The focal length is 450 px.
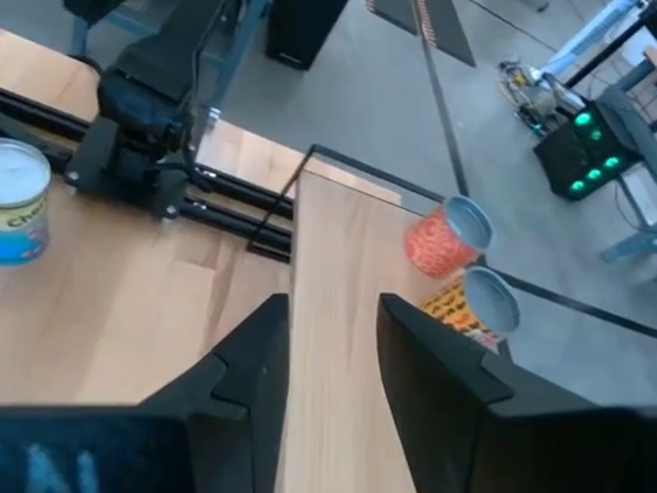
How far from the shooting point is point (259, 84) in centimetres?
231.7

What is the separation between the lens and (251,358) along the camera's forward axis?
0.071m

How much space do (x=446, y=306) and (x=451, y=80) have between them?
3631 mm

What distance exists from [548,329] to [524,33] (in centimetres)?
422.7

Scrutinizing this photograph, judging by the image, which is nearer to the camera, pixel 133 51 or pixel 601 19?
pixel 133 51

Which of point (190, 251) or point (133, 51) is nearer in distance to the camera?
point (133, 51)

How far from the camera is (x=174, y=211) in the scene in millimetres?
479

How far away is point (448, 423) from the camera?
2.89 inches

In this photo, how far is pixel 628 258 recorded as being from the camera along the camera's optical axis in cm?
335.9

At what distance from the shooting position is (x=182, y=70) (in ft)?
1.300

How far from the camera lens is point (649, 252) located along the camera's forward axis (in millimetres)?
3557

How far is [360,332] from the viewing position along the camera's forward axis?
36.6 cm

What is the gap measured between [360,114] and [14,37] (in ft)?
7.416

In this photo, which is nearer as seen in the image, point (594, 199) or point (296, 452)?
point (296, 452)

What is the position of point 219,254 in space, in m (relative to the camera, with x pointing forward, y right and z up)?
(0.513, -0.130, -0.009)

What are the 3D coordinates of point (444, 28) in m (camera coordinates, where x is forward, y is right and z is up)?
(4.214, 1.085, 2.066)

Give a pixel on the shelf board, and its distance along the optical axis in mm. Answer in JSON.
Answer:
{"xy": [348, 260], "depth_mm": 404}

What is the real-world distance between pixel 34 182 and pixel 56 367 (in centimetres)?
16.1
